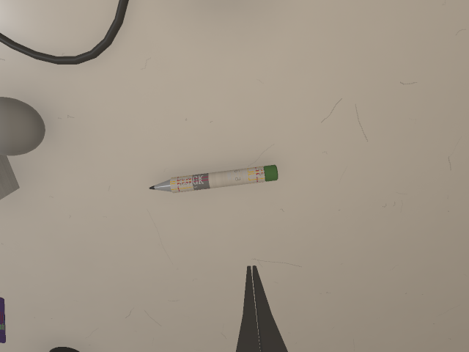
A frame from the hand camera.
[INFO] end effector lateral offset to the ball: left 0.149 metres
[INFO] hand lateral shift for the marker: left 0.021 metres
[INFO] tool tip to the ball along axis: 0.052 metres
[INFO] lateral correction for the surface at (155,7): left
